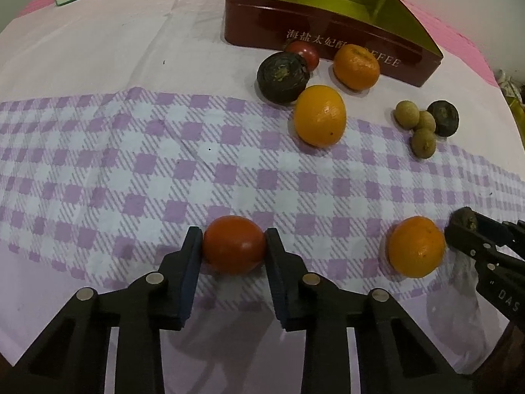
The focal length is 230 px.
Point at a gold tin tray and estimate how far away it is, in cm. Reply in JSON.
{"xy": [329, 2], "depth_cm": 24.1}
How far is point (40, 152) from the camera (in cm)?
13.9
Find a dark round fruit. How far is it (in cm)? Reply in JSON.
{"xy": [282, 77], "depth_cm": 14.8}
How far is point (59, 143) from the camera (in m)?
0.143
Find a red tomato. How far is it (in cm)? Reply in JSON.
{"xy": [233, 242], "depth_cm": 10.5}
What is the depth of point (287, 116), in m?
0.159
